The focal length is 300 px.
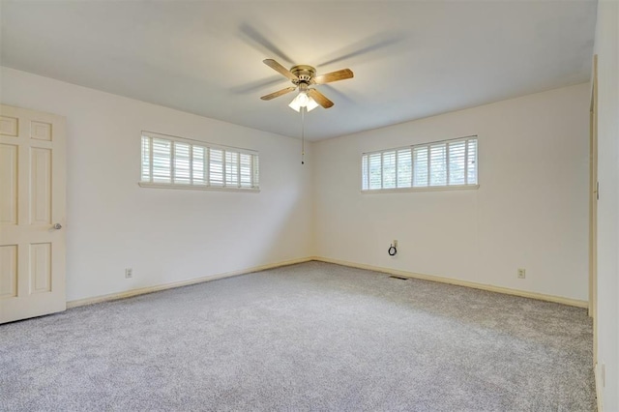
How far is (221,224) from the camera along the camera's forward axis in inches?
186

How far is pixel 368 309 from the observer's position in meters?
3.23

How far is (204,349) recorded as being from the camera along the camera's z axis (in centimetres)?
231

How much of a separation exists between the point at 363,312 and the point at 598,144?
232cm

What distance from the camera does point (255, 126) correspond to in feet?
16.5

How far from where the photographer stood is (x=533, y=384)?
73.0 inches

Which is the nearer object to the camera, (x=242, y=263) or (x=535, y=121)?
(x=535, y=121)

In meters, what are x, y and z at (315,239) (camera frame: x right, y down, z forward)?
(0.13, 0.70, 6.23)

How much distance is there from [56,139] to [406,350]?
3.94m

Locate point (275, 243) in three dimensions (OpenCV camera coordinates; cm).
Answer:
(-64, 69, 552)

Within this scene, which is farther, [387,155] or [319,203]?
[319,203]

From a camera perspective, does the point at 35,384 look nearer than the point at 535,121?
Yes

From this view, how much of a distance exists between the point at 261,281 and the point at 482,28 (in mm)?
3869

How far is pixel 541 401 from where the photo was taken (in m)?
1.69

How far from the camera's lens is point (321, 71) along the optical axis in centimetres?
299

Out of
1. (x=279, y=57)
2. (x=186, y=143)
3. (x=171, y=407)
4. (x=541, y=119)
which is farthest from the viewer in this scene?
(x=186, y=143)

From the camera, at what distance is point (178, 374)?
1.96 m

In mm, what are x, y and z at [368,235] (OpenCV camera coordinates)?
(1057, 524, 5301)

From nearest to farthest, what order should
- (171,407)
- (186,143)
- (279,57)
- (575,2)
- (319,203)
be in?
(171,407)
(575,2)
(279,57)
(186,143)
(319,203)

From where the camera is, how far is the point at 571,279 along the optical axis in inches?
133

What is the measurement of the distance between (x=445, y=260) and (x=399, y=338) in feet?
7.44

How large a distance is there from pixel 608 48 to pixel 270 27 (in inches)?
79.6

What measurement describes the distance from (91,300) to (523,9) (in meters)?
4.89
